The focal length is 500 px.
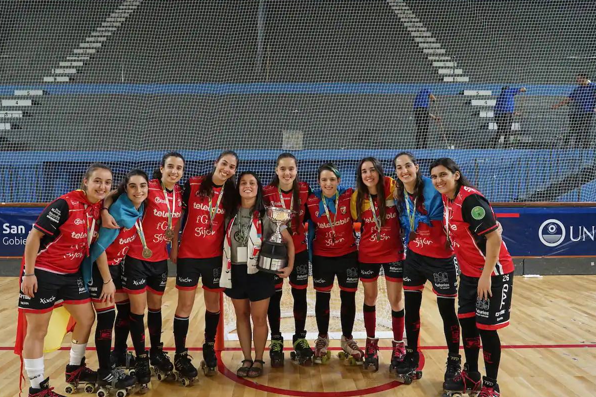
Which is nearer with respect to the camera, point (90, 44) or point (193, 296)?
point (193, 296)

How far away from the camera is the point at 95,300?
124 inches

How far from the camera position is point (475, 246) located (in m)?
2.94

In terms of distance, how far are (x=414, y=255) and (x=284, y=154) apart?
1.18 meters

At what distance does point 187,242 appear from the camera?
3452 mm

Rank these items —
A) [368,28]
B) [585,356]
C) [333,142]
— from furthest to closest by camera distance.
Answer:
1. [368,28]
2. [333,142]
3. [585,356]

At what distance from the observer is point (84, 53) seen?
36.8 feet

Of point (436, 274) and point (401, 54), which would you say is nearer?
point (436, 274)

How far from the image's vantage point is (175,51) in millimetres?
11138

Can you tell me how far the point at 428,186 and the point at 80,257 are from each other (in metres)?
2.31

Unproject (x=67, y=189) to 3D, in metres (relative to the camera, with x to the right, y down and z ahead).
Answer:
(-3.94, -0.15, 8.43)

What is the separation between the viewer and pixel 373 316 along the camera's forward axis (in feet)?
12.4

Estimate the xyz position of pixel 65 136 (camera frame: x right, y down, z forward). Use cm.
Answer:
(-457, -121, 970)

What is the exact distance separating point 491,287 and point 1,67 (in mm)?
11455

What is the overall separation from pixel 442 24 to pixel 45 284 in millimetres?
11421

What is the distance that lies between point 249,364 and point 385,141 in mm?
7001

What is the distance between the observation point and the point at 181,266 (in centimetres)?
345

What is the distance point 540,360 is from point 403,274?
1497 millimetres

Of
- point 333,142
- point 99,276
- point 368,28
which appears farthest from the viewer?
point 368,28

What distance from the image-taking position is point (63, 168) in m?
8.56

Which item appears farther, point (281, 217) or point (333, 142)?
point (333, 142)

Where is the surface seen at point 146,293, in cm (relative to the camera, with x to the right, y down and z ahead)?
(-105, 66, 342)

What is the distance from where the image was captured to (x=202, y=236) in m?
3.45
